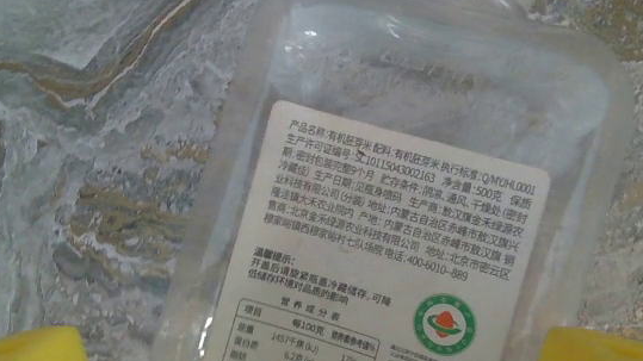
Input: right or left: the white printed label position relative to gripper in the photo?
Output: right
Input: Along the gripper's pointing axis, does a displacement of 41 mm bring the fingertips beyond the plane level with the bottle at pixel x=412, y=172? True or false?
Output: True
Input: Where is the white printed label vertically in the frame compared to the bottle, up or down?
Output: down
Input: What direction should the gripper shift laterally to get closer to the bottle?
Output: right
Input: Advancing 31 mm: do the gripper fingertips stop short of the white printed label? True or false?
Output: False
